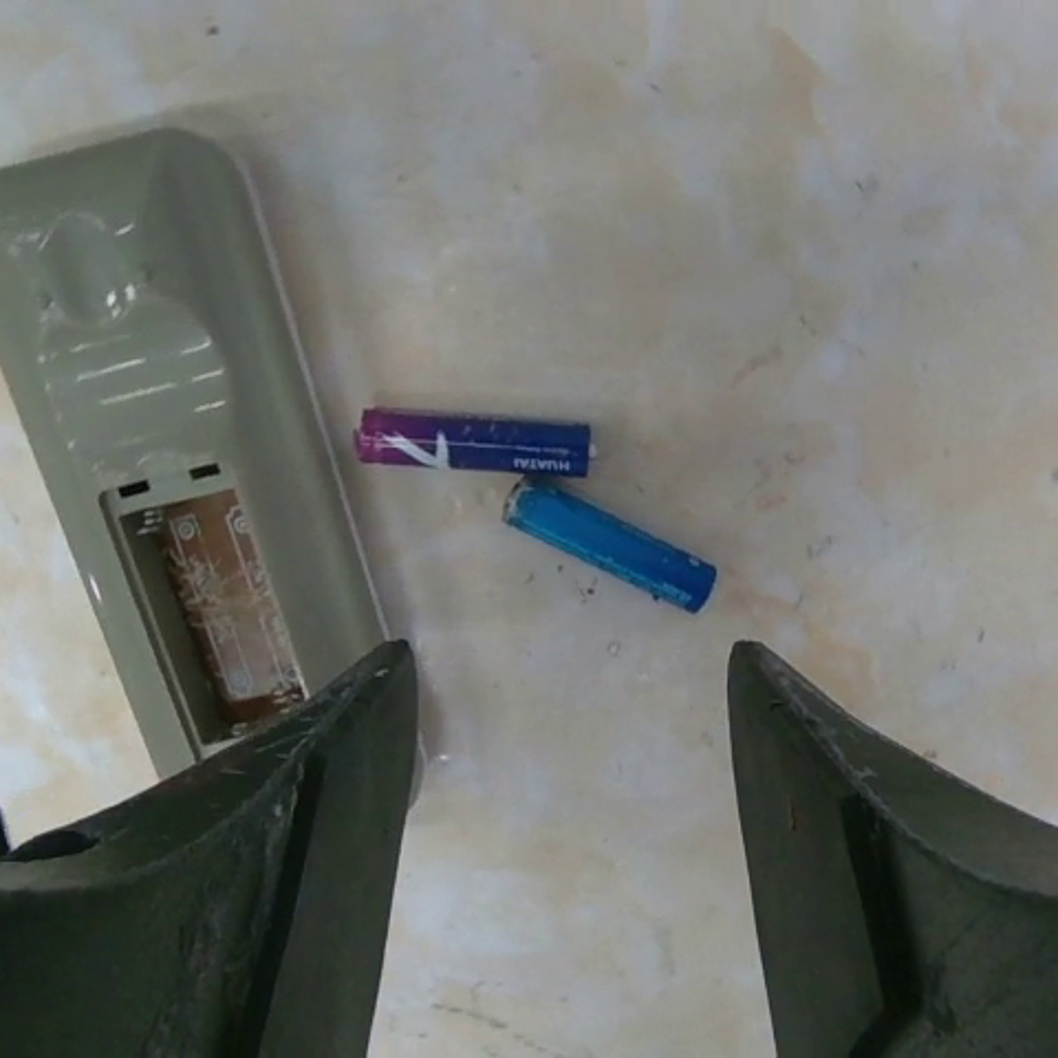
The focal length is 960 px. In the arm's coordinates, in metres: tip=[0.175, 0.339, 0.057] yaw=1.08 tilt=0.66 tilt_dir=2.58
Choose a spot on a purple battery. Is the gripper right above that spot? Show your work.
Purple battery: at (406, 439)
Spot straight below the gripper: (564, 591)
Gap right in the picture ≈ -0.028 m
Gap up in the picture ≈ 0.031 m
Picture right, in the arm's axes = (cos(yaw), sin(yaw)) = (cos(1.08), sin(1.08)) = (0.471, 0.882)
Picture up, in the arm's axes = (-sin(yaw), cos(yaw)) = (-0.882, 0.471)
Move = gap right × picture right + gap up × picture up = -0.028 × (0.471, 0.882) + 0.031 × (-0.882, 0.471) = (-0.041, -0.010) m
New position = tip + move = (0.175, 0.339) + (-0.041, -0.010) = (0.134, 0.329) m
Distance to move = √((-0.041)² + (-0.010)²) = 0.042 m
Lined up (within 0.02 m)? 0.042 ≥ 0.02, so no
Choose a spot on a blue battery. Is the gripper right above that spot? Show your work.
Blue battery: at (547, 512)
Spot straight below the gripper: (564, 591)
Gap right in the picture ≈ -0.003 m
Gap up in the picture ≈ 0.018 m
Picture right, in the arm's axes = (cos(yaw), sin(yaw)) = (cos(1.08), sin(1.08)) = (0.471, 0.882)
Picture up, in the arm's axes = (-sin(yaw), cos(yaw)) = (-0.882, 0.471)
Move = gap right × picture right + gap up × picture up = -0.003 × (0.471, 0.882) + 0.018 × (-0.882, 0.471) = (-0.017, 0.006) m
New position = tip + move = (0.175, 0.339) + (-0.017, 0.006) = (0.158, 0.345) m
Distance to move = √((-0.017)² + 0.006²) = 0.018 m
Lined up (within 0.02 m)? 0.018 < 0.02, so yes
